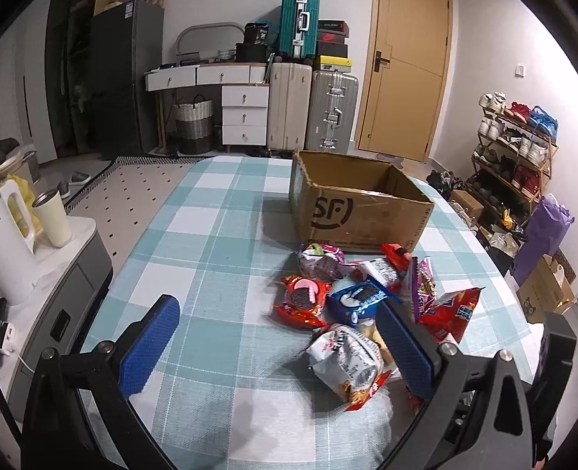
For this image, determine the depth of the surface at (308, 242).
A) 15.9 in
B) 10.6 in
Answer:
A
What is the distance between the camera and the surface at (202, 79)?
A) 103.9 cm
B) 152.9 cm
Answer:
B
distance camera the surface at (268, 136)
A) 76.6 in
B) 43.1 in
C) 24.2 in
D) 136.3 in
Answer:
A
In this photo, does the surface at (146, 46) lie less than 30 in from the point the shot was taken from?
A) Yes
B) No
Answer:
B
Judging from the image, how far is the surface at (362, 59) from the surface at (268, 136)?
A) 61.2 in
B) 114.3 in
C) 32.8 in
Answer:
A
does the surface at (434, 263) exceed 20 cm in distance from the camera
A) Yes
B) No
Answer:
A
